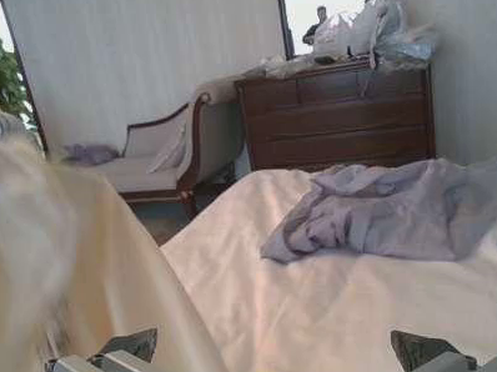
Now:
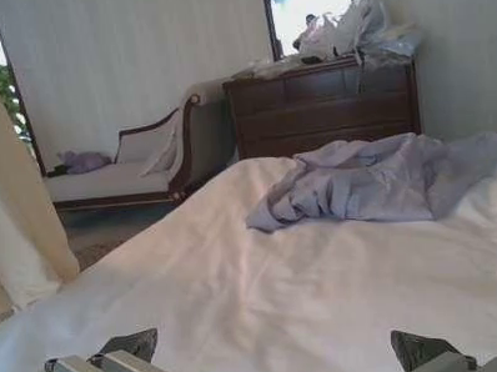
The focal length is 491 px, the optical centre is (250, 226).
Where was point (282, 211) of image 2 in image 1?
[298, 242]
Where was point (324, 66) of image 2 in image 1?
[337, 67]
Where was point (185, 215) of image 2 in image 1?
[196, 234]
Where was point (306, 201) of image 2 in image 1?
[323, 233]
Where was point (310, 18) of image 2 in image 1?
[322, 10]
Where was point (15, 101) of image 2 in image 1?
[23, 89]
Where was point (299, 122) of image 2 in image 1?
[310, 123]
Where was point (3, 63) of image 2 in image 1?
[11, 50]
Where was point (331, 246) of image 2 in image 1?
[349, 285]
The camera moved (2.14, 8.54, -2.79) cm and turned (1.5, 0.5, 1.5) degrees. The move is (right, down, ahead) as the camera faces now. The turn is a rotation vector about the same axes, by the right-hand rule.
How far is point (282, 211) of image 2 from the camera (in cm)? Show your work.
In image 1: (298, 242)
Lens distortion: small
Without the rotation = (298, 242) rotated by (-1.5, -0.5, -1.5) degrees = (294, 254)
Shift in y = 254 - 211 = 43 px
Pixels from centre = 254 - 226 = 28 px
Depth = (focal length · move down - pixels from centre · move ahead) / shift = (491 · 8.54 - 28 · (-2.79)) / 43 = (4193.14 - (-78.12)) / 43 = 4271.26 / 43 = 99.3 cm
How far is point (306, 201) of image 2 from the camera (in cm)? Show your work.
In image 1: (323, 233)
Lens distortion: small
Without the rotation = (323, 233) rotated by (-1.5, -0.5, -1.5) degrees = (319, 244)
Shift in y = 244 - 201 = 43 px
Pixels from centre = 244 - 226 = 18 px
Depth = (focal length · move down - pixels from centre · move ahead) / shift = (491 · 8.54 - 18 · (-2.79)) / 43 = (4193.14 - (-50.22)) / 43 = 4243.36 / 43 = 98.7 cm
